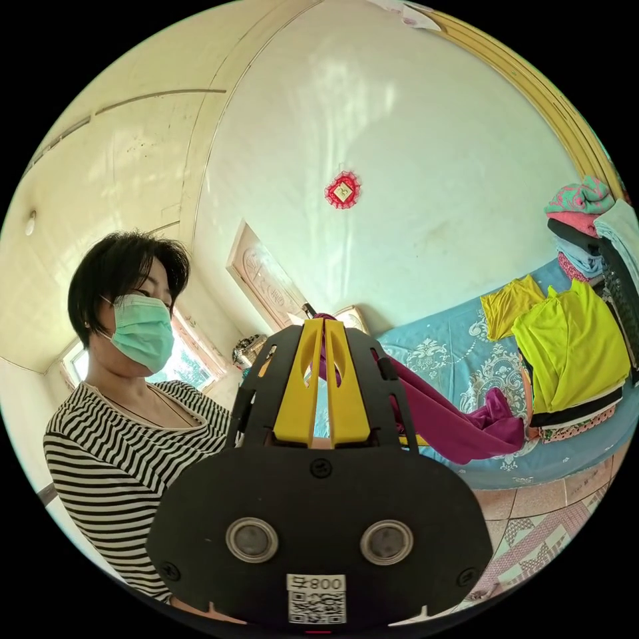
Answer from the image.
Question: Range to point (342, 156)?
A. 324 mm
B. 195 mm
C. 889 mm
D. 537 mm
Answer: C

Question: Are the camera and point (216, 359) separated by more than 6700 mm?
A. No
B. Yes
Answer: A

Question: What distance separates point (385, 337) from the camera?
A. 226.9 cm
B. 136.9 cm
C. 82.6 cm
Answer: B

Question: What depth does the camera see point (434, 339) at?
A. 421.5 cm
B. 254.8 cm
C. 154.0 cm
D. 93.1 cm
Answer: D

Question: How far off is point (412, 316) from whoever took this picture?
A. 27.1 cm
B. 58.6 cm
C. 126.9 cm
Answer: C

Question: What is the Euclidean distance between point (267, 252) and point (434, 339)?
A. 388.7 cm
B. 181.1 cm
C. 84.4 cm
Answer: B

